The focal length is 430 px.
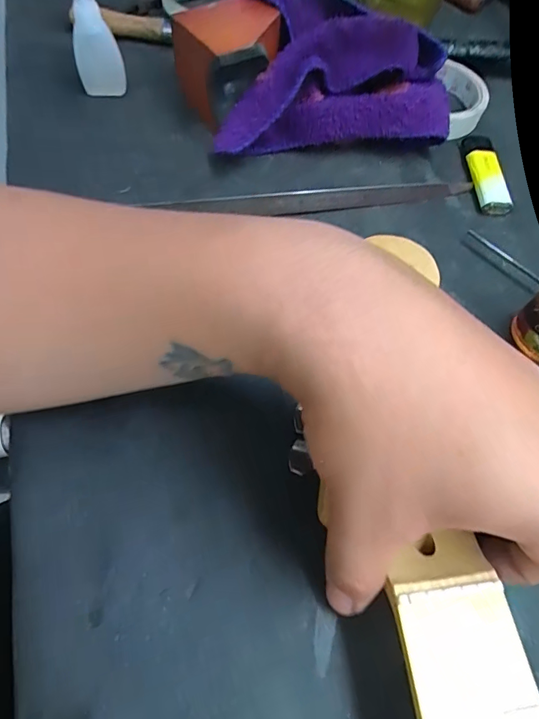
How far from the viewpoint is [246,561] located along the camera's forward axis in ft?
0.639

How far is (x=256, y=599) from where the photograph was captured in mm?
188

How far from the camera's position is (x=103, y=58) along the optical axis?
0.324 metres

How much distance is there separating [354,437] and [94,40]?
350 mm

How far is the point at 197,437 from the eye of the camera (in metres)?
0.212

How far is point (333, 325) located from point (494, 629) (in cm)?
13.0

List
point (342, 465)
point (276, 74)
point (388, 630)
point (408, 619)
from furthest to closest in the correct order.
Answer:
point (276, 74) > point (388, 630) > point (408, 619) > point (342, 465)

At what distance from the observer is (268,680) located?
0.175m

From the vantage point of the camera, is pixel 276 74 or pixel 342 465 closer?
pixel 342 465

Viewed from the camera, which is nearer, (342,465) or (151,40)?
(342,465)

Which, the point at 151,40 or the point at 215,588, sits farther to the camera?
the point at 151,40

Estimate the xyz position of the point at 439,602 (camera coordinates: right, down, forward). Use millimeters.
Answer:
(63, 89, 158)

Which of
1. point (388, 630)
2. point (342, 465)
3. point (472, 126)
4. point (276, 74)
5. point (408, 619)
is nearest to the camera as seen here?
point (342, 465)

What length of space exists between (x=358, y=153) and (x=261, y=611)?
30.5 centimetres

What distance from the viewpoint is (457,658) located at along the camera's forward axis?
152mm

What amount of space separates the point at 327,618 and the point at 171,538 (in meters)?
0.077

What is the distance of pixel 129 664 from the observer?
173mm

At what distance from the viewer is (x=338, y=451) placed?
0.435 ft

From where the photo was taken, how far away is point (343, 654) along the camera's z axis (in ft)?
0.589

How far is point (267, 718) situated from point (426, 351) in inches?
6.17

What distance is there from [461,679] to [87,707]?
139 millimetres

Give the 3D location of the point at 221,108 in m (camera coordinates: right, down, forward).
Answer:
(-0.035, -0.186, 0.311)

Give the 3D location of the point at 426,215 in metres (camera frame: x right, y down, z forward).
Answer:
(0.112, -0.103, 0.304)
